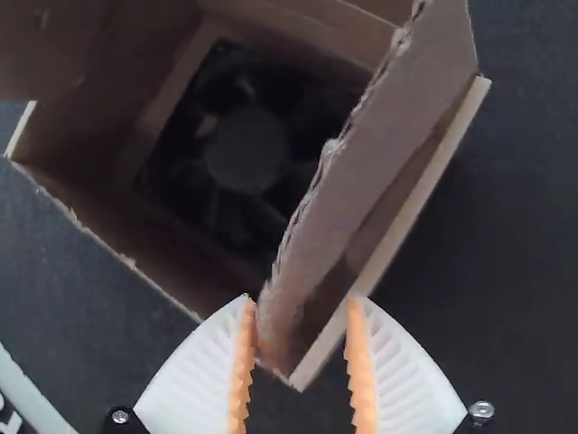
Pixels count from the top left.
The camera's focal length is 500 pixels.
From this vantage point, how far off is the spot at pixel (105, 209)? Round it. 0.23 m
Report the point-to-point distance between the spot at pixel (200, 167) and the spot at pixel (415, 176). Round it. 0.12 m
Now find how far the spot at pixel (492, 57) is from the spot at pixel (551, 353). Round it. 0.16 m
Say the depth of the spot at pixel (551, 353). Round it. 0.22 m
